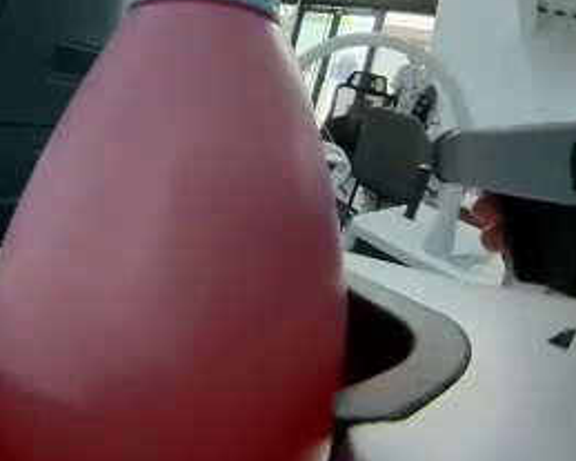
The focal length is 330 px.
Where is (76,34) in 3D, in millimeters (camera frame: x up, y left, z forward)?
(257, 274, 336)

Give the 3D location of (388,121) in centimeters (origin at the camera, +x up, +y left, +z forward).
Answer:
(51.2, -52.5, 174.0)

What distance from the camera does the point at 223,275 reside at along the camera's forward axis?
55 millimetres

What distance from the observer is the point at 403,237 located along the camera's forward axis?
1.014 metres

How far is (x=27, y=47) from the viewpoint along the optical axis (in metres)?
0.281

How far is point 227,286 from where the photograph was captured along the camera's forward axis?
0.056 m

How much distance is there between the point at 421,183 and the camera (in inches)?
48.52

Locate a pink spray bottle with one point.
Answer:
(163,295)

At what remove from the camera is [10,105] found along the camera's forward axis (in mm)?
301

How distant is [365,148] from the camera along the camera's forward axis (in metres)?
1.835

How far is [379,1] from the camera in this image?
4.681 m

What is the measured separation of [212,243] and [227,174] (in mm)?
11
